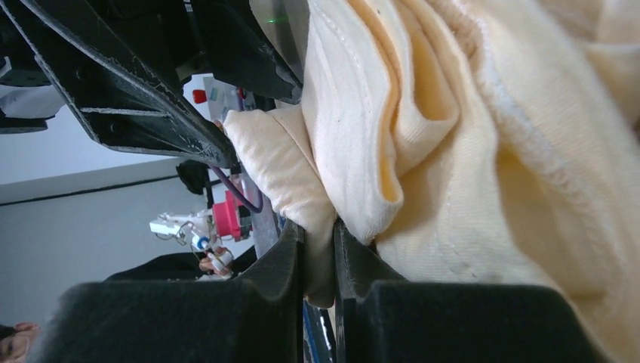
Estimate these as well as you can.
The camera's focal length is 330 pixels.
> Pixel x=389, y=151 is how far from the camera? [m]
Looks like 0.084 metres.
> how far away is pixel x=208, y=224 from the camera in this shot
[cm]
106.0 centimetres, roughly.
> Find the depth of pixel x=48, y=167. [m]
Maybe 2.529 metres.
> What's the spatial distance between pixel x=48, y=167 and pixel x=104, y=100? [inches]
About 123.9 inches.
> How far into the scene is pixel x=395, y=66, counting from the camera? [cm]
It's 8.0 centimetres away.
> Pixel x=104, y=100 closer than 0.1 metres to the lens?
no
